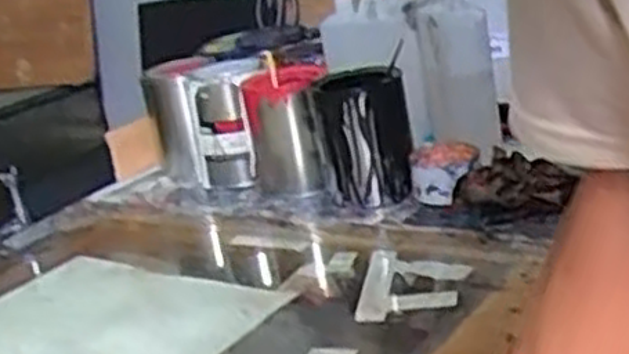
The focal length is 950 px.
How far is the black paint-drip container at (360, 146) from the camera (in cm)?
109.9
